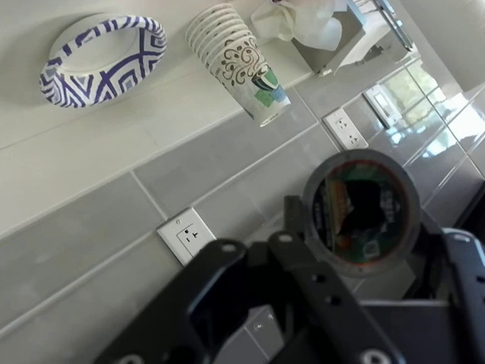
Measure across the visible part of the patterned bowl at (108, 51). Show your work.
Real span ~ 13.8 cm
Opposite edges: (40, 87), (161, 27)
Apparent span = sqrt((161 - 40)**2 + (87 - 27)**2) = 135 px
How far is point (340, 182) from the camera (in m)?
0.152
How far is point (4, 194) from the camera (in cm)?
48.0
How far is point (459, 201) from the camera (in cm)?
87.7
